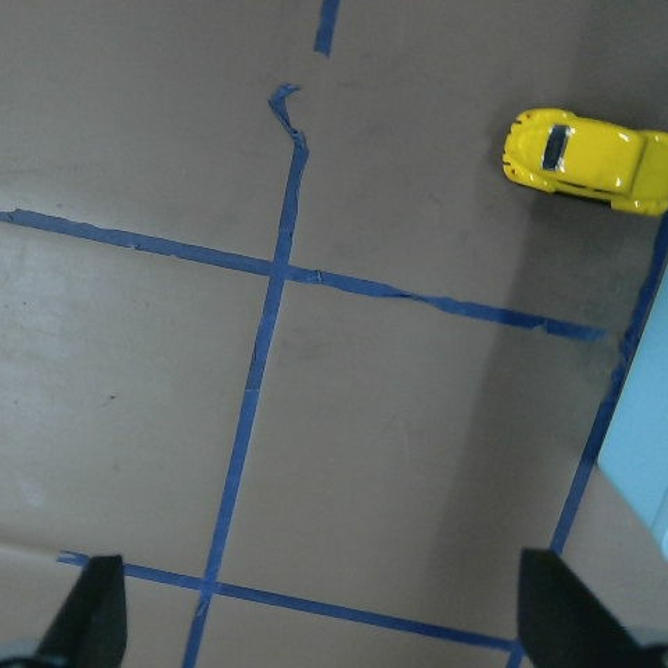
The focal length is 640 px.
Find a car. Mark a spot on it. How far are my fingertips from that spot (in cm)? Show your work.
Where the fingertips would meet: pixel (319, 571), depth: about 16.0 cm
Car: pixel (560, 152), depth: about 37.2 cm
Ahead = object depth - fingertip depth = 37.2 - 16.0 = 21.2 cm
Right of the fingertips: about 15.4 cm
Down from the fingertips: about -16.3 cm
Total distance = sqrt(ahead^2 + right^2 + down^2) = sqrt(21.2^2 + 15.4^2 + (-16.3)^2) = 30.9 cm
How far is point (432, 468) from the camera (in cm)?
45.2
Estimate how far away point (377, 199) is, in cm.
41.1
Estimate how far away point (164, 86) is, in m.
0.40
